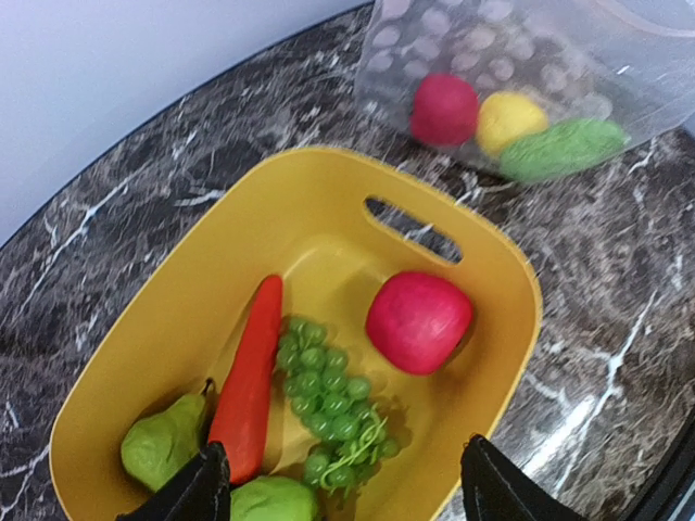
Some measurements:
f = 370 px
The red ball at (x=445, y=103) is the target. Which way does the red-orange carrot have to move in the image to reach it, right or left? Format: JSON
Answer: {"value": "right"}
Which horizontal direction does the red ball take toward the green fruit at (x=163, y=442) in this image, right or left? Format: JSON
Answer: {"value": "left"}
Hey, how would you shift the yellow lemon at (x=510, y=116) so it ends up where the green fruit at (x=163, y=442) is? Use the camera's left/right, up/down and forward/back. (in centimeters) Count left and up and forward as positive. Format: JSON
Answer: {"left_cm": 26.5, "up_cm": -24.6, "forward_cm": -4.4}
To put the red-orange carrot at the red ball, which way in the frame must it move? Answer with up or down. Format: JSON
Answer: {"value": "up"}
